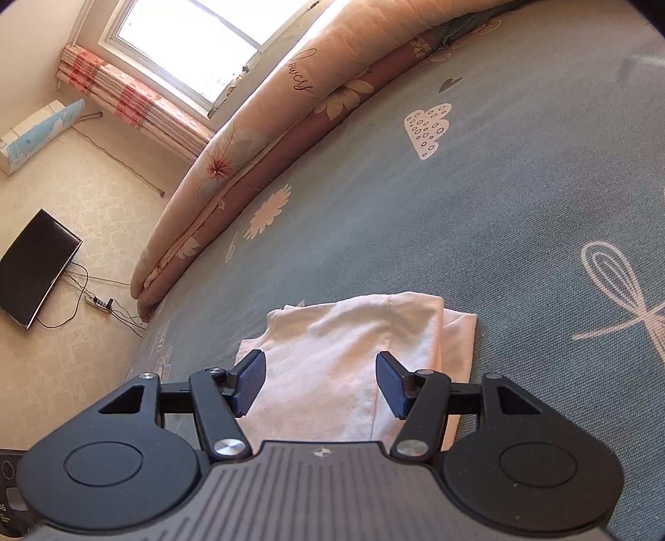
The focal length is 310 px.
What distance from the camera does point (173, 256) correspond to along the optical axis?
41.92 inches

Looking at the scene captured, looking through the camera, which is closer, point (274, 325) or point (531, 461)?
point (531, 461)

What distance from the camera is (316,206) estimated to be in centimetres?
44.7

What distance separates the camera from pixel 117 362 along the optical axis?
160.7 centimetres

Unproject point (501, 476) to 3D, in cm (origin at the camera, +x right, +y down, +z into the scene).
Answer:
(3.5, 3.8, 4.5)

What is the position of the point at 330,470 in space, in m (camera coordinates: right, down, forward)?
(0.002, 0.036, 0.053)

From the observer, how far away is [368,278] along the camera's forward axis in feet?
0.875

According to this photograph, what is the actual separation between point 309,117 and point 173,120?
2017mm

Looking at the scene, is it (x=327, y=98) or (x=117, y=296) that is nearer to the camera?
(x=327, y=98)

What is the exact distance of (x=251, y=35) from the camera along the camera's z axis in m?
1.682

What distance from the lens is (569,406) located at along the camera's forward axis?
0.101 m

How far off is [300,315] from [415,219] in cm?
13.6

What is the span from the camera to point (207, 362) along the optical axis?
454mm

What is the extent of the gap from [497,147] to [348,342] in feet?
0.685

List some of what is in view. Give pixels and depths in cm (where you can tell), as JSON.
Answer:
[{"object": "folded shirt", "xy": [345, 354], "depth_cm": 20.6}, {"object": "power strip", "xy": [98, 302], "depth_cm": 163.5}, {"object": "black screen", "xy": [38, 266]}, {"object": "window", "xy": [199, 38]}]

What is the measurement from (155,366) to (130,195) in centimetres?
202.3

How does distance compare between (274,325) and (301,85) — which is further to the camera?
(301,85)

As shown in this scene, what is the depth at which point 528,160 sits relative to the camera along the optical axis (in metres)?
0.186
